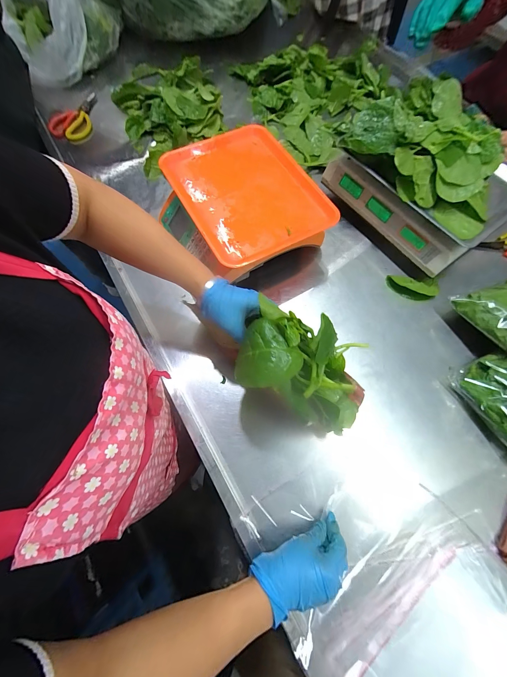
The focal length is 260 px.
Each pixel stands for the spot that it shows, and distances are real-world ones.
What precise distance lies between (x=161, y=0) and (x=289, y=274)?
3.011 feet

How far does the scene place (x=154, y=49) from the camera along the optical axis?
0.855 metres

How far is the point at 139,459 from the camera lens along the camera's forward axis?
245 millimetres

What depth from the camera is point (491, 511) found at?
0.409m

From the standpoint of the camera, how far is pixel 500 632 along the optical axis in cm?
35.9

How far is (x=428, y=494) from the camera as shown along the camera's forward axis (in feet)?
1.370

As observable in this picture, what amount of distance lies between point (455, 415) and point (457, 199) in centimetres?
39.3

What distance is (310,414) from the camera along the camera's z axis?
40.6 cm

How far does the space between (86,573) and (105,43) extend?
4.972ft

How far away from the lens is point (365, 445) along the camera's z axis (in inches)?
17.73

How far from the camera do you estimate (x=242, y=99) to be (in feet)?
2.571

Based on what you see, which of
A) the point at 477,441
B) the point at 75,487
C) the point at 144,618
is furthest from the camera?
the point at 477,441

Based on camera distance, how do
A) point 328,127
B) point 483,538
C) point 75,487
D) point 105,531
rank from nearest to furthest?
point 75,487 → point 105,531 → point 483,538 → point 328,127

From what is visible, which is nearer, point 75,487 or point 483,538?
point 75,487

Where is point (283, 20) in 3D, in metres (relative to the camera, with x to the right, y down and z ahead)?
(0.090, -0.960, 0.790)

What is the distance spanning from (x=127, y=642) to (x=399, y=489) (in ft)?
1.316

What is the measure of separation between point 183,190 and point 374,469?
1.934 ft

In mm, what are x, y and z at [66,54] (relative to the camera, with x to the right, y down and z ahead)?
(-531, -806, 743)

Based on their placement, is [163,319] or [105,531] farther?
[163,319]

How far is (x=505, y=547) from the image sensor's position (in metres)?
0.389

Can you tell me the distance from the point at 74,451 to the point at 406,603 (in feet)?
1.615

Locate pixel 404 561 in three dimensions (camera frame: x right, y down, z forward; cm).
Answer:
(22.1, 32.7, 38.2)

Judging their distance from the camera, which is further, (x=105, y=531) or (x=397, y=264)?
(x=397, y=264)
